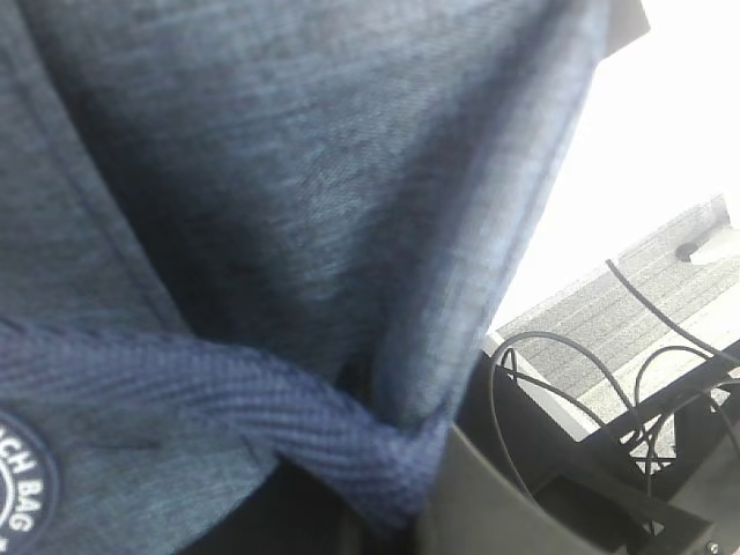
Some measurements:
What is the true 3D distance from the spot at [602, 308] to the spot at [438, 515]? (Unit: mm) Straight-line distance, the spot at [602, 308] to the spot at [438, 515]: 1550 mm.
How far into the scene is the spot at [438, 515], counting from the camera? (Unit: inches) Along the camera's viewing axis, the spot at [438, 515] is 2.7 in out.
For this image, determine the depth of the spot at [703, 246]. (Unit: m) From where the picture was taken, the spot at [703, 246] is about 1.568 m away.
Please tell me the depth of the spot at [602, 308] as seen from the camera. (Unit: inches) The camera is separated from the spot at [602, 308] by 58.8 in.
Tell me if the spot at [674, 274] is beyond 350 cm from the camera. no
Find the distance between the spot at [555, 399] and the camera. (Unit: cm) The estimated depth of the spot at [555, 399] from the camera is 60.5 cm.
